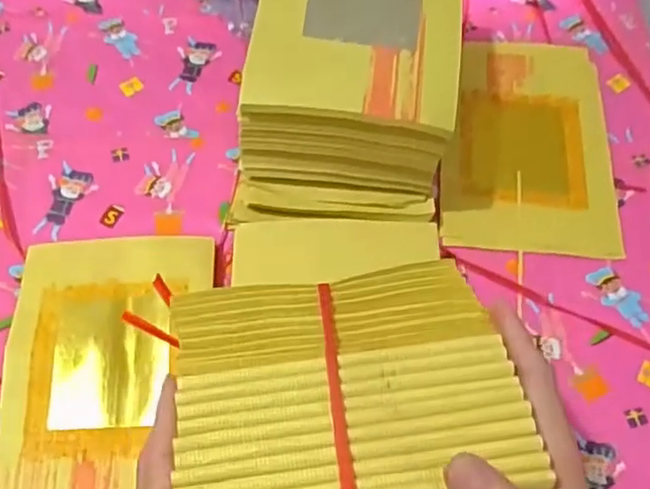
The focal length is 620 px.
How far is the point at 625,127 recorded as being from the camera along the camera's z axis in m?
0.645

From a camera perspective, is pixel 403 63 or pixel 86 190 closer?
pixel 403 63

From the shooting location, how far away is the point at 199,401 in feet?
0.916

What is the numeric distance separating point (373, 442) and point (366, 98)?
28.3 cm

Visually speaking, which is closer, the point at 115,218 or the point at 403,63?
the point at 403,63

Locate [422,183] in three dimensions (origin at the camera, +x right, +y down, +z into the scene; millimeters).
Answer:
(81, -49, 526)

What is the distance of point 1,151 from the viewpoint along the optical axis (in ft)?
1.911

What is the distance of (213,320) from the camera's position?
1.044 feet

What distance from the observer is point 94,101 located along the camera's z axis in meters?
0.623

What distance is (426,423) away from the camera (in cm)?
27.4

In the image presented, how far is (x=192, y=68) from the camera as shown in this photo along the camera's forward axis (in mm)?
654

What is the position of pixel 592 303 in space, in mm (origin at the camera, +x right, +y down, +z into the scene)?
(229, 52, 538)

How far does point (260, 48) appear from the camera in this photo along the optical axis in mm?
490

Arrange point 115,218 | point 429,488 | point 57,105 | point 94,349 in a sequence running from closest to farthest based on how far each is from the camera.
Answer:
point 429,488, point 94,349, point 115,218, point 57,105

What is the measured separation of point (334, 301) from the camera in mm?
338

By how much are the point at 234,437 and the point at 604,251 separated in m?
0.428

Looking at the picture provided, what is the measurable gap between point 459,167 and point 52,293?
0.385m

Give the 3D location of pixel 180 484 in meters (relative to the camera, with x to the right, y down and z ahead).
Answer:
(-0.061, 0.102, 0.252)

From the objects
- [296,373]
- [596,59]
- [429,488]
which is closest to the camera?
[429,488]

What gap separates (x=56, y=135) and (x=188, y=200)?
0.496ft

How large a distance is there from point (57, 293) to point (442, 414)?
1.155ft

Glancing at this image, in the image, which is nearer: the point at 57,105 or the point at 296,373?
the point at 296,373

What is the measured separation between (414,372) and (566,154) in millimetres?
405
